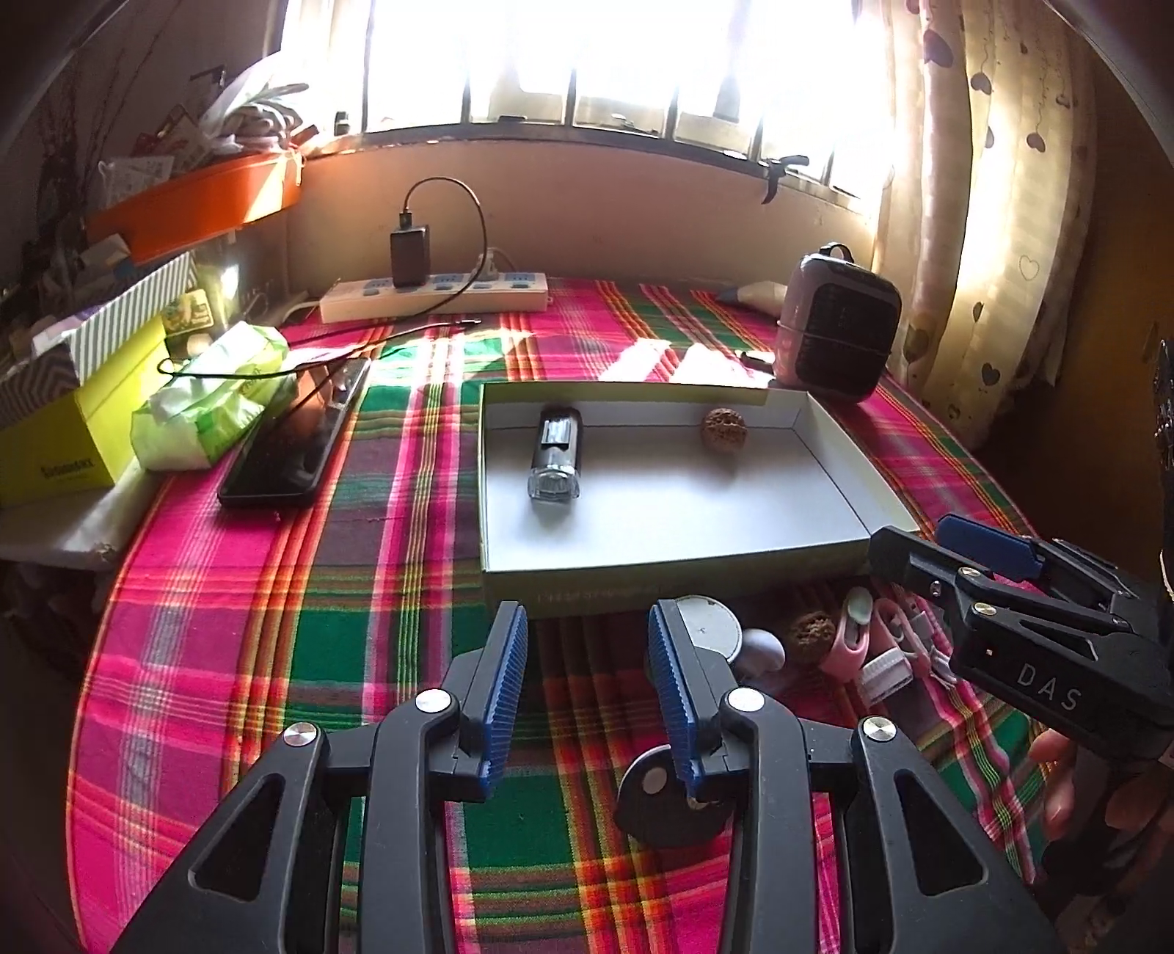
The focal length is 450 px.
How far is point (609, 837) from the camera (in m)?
0.129
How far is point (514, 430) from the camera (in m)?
0.290
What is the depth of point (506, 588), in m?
0.171
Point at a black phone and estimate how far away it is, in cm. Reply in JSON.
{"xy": [283, 459], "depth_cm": 23.8}
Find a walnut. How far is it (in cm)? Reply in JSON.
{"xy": [723, 428], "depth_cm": 28.0}
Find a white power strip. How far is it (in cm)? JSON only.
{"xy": [368, 299], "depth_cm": 40.9}
